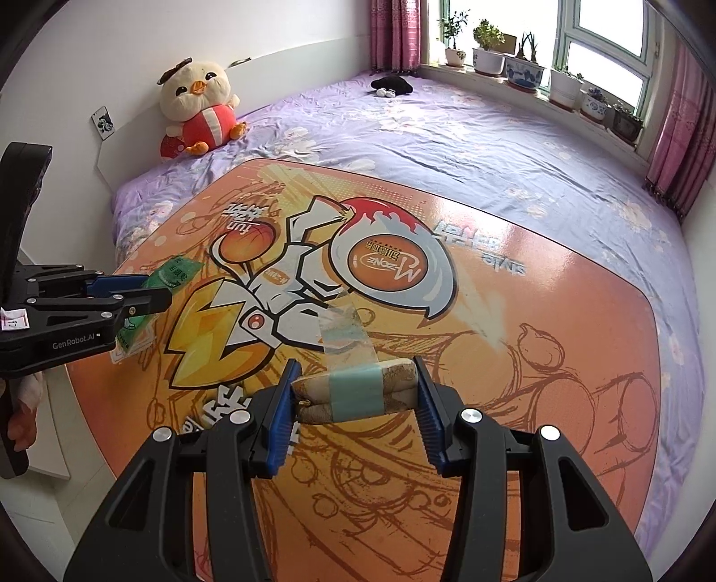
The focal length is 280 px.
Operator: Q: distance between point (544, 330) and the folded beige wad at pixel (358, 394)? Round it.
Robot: 6 in
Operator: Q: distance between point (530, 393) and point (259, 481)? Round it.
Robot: 7 in
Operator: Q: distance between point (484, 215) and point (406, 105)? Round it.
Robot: 48 in
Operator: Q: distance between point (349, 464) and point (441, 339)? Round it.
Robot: 4 in
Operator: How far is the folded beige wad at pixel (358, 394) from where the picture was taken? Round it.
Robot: 4 in
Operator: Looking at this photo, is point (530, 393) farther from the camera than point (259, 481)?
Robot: Yes
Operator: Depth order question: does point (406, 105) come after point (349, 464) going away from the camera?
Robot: Yes
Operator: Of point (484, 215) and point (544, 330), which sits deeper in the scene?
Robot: Point (484, 215)
